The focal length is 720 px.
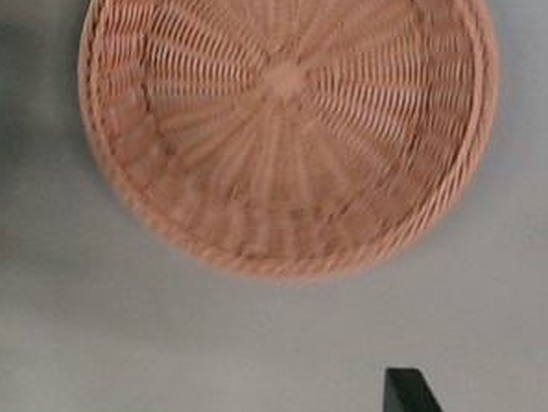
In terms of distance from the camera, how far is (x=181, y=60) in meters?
0.537

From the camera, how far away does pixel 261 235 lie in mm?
562

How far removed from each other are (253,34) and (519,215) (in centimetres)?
25.4

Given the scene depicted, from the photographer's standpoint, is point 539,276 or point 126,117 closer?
point 126,117

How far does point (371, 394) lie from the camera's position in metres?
0.650

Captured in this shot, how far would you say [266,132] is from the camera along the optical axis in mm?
553

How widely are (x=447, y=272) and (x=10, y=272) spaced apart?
1.241 ft

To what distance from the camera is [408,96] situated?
0.535m

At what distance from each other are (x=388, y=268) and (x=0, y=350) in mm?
362

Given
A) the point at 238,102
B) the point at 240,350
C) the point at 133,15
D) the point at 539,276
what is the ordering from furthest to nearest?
the point at 240,350
the point at 539,276
the point at 238,102
the point at 133,15

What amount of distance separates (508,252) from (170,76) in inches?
11.98

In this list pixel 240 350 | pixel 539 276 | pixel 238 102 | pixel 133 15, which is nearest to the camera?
pixel 133 15

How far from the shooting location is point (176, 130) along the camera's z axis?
55.7cm

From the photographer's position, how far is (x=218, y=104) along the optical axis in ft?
1.797

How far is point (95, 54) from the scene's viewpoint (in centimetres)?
49.8

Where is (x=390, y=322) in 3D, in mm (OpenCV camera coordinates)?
(97, 97, 623)

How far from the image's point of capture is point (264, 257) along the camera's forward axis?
21.71 inches

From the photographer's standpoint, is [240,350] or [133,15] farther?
[240,350]

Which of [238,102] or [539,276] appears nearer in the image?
[238,102]

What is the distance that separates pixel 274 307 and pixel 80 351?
185 mm

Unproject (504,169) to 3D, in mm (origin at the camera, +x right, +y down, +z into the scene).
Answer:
(178, -30, 567)

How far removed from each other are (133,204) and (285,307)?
169 millimetres

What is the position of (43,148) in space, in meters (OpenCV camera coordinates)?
(-0.193, -0.048, 0.586)
